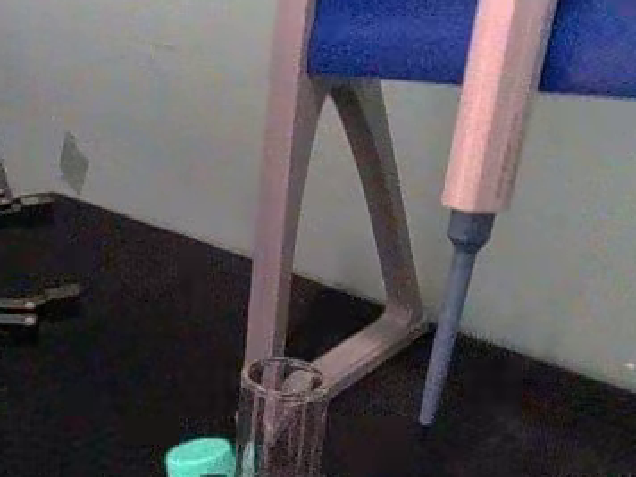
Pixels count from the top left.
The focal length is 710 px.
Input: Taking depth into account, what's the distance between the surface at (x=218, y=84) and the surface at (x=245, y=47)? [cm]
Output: The distance is about 5.1 centimetres.
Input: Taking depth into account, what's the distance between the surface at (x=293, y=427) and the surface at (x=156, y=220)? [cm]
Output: The distance is about 64.3 centimetres.
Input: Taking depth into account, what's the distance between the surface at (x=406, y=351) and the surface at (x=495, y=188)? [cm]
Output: The distance is about 23.9 centimetres.
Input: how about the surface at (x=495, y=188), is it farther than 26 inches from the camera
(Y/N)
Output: N
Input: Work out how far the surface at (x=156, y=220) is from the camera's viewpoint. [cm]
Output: The camera is 74.9 centimetres from the surface at (x=156, y=220).
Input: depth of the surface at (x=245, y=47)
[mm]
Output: The camera is 570 millimetres from the surface at (x=245, y=47).
